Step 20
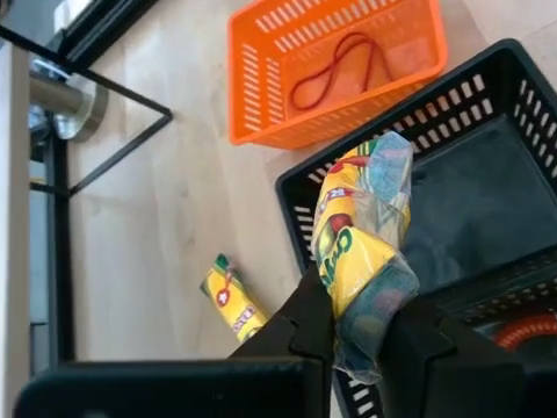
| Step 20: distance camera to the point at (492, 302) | 17 cm |
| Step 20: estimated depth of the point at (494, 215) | 21 cm |
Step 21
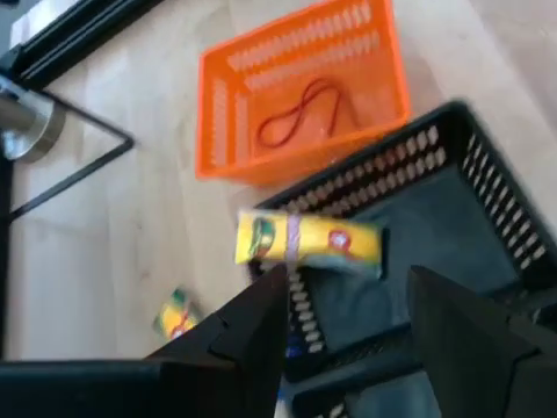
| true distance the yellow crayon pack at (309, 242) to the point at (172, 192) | 19 cm |
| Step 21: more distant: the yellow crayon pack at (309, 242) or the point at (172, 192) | the point at (172, 192) |
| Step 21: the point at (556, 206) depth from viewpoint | 21 cm |
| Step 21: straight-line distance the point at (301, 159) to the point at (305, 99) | 9 cm |
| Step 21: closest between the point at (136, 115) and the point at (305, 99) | the point at (305, 99) |
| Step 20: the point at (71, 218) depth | 50 cm |
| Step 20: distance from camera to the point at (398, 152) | 13 cm |
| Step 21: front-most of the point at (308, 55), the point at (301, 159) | the point at (301, 159) |
